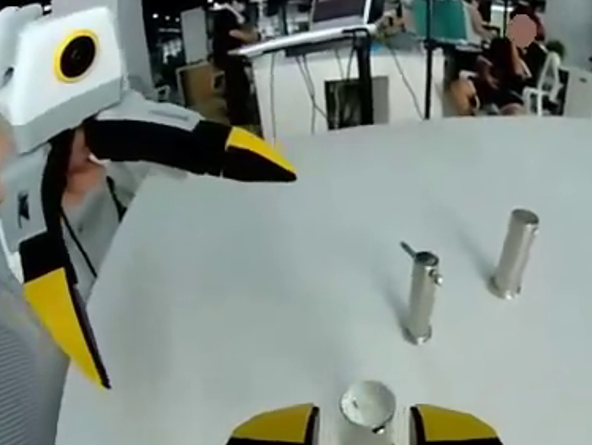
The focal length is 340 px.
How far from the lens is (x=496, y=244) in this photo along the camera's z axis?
25.3 centimetres

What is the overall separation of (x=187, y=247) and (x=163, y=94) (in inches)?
176.40

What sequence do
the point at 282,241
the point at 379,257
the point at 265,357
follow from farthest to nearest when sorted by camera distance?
the point at 282,241 > the point at 379,257 > the point at 265,357

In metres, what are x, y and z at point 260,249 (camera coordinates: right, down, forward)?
(-0.032, 0.024, 0.299)

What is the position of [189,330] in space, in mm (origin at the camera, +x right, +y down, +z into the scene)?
(-80, 76, 229)

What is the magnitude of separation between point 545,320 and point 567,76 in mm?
3481

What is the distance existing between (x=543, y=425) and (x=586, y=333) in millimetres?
84

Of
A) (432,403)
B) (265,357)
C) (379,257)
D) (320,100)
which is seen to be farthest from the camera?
(320,100)

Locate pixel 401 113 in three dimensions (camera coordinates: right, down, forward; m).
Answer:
(0.637, -0.701, 1.966)

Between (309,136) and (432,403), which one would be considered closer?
(432,403)

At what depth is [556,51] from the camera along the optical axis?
2659 millimetres

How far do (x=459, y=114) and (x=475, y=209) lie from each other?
1919 millimetres

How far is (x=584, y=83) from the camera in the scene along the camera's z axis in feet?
6.620

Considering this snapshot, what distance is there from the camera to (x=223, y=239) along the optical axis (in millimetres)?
322

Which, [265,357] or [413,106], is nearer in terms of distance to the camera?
[265,357]

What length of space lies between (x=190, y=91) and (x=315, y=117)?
3036 millimetres

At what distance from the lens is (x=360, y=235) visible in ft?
0.965

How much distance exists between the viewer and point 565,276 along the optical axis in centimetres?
20.4

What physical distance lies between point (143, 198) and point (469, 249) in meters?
0.418

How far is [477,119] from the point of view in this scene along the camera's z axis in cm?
56.5

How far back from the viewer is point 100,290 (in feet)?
0.939

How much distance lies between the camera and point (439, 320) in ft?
0.652
